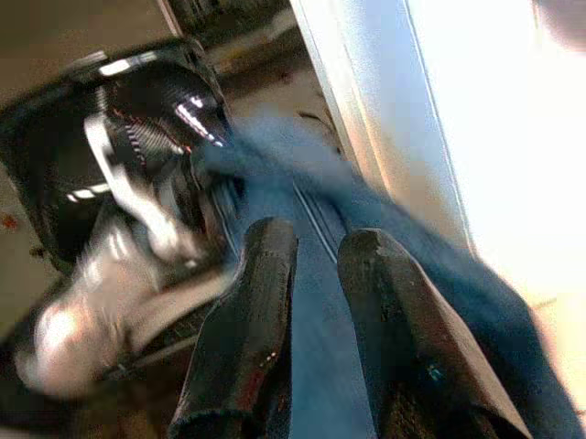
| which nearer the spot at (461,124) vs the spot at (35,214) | spot at (461,124) |
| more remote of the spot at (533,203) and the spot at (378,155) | spot at (378,155) |
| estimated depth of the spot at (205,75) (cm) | 87.9 |
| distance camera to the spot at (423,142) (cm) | 27.1 |
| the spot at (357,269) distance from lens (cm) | 8.4 |
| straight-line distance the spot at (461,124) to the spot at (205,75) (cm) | 76.7 |
